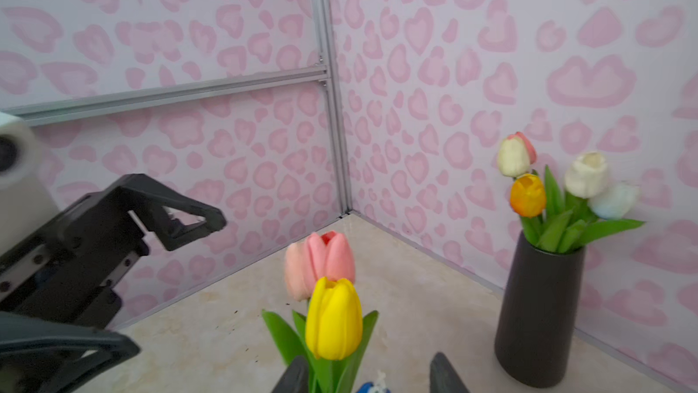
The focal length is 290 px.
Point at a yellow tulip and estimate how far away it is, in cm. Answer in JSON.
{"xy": [528, 199], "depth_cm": 28.4}
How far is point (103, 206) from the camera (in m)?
0.21
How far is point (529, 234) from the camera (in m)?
0.36
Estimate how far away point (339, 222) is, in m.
0.87
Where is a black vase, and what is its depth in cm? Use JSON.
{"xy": [537, 317], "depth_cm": 37.7}
